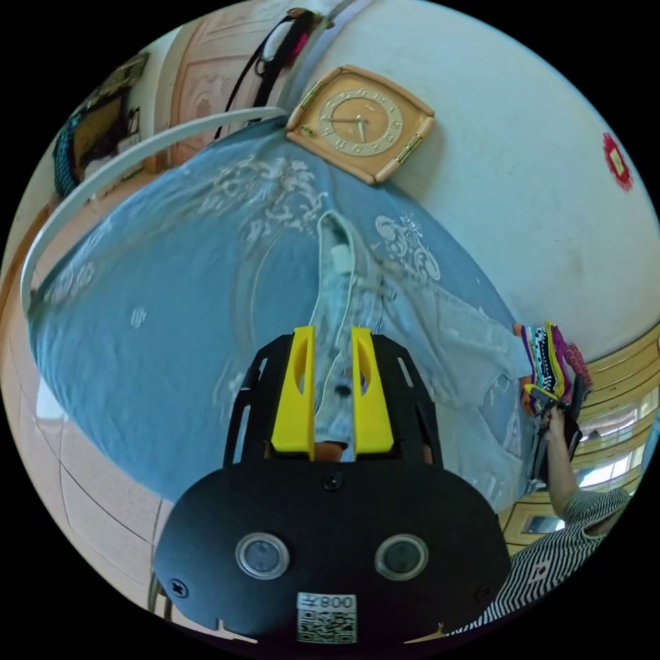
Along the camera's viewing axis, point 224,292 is 227 mm out.
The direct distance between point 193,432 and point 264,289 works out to 201 mm.
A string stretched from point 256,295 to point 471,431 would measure 523 mm.
